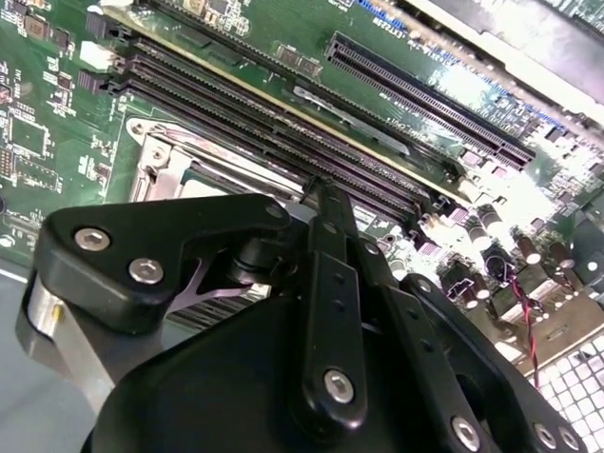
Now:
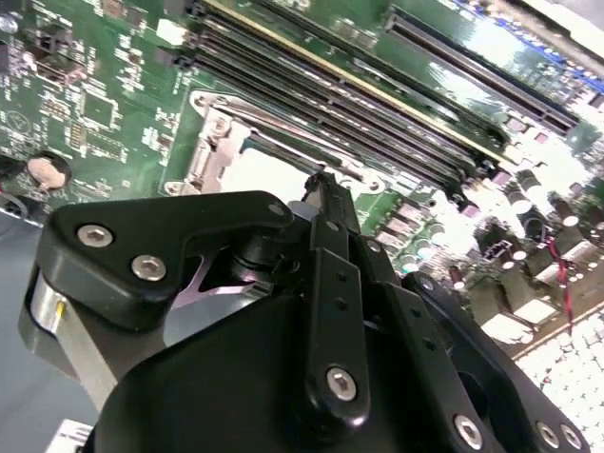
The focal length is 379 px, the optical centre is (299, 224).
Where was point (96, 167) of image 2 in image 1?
[29, 197]
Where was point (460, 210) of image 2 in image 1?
[417, 248]
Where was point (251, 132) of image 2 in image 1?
[193, 163]
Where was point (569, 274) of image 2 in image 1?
[534, 314]
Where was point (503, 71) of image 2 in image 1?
[456, 103]
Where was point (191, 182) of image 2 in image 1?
hidden
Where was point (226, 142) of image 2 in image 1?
[167, 172]
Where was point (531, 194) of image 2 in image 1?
[492, 230]
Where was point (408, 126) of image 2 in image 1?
[360, 157]
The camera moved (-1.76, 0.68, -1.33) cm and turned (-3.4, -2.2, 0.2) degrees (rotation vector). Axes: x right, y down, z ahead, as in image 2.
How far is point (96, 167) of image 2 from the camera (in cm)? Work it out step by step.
In image 1: (29, 197)
Lens distortion: small
Without the rotation = (29, 197) rotated by (3.4, 2.2, -0.2) degrees = (49, 176)
Parallax in x = 49 − 96 = -47 px
Pixels from centre = 49 − 299 = -250 px
Depth = (focal length × move right − pixels from centre × move ahead) / parallax = (379 × (-1.76) − (-250) × (-1.33)) / (-47) = (-667.04 − 332.5) / (-47) = -999.54 / (-47) = 21.3 cm
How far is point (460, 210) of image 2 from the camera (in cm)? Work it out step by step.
In image 1: (417, 248)
Lens distortion: small
Without the rotation = (417, 248) rotated by (3.4, 2.2, -0.2) degrees = (433, 225)
Parallax in x = 433 − 460 = -27 px
Pixels from centre = 433 − 299 = 134 px
Depth = (focal length × move right − pixels from centre × move ahead) / parallax = (379 × (-1.76) − 134 × (-1.33)) / (-27) = (-667.04 − (-178.22)) / (-27) = -488.82 / (-27) = 18.1 cm
